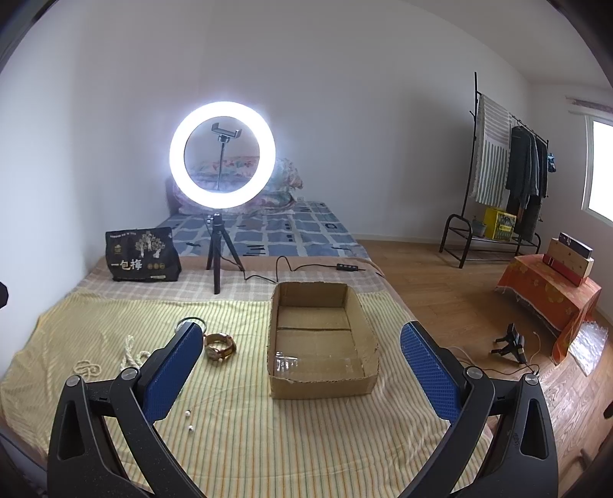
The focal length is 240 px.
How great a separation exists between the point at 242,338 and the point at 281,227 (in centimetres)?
76.9

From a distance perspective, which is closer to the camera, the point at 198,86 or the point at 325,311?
the point at 325,311

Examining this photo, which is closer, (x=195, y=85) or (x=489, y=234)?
(x=195, y=85)

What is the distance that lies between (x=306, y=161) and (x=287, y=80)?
0.666m

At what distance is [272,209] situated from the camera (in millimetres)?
1335

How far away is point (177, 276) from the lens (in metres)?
0.608

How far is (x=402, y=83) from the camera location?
1.421 meters

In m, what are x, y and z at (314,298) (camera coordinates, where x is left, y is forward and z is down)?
(-0.030, 0.529, 0.099)

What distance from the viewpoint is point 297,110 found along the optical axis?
1497mm

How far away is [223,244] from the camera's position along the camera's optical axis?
0.891m

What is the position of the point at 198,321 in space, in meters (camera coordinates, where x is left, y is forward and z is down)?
(0.222, 0.461, 0.143)

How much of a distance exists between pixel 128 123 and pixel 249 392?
1040mm

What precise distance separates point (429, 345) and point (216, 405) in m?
0.335

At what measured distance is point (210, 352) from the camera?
37.0 cm

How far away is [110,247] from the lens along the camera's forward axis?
52.1cm

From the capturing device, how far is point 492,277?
4.732ft

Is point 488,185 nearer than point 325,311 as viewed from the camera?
No

